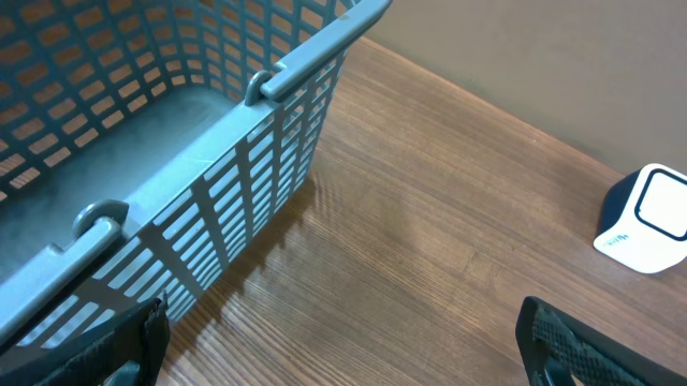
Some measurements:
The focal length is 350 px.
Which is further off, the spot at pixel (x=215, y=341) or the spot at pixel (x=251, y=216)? spot at pixel (x=215, y=341)
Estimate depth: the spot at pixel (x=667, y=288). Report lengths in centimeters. 48.1
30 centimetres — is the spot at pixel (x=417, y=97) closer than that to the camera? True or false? false
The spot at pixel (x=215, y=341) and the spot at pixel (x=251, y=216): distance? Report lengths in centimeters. 15.5
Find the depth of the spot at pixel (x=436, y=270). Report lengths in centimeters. 44.4
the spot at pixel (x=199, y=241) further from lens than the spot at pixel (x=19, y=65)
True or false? false
